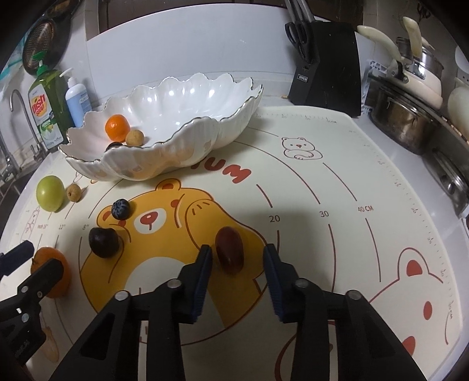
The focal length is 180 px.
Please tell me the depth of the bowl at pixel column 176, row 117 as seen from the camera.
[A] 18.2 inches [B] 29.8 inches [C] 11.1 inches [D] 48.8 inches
C
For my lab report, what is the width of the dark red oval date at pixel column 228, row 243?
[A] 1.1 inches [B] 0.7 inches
B
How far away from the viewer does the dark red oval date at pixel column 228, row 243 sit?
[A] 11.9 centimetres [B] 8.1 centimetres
A
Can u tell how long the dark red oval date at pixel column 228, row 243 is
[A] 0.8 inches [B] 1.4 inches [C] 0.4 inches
B
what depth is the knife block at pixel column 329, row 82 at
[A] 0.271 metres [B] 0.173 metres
A
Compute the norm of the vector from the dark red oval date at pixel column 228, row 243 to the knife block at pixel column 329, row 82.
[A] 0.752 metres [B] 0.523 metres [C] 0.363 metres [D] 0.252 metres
C
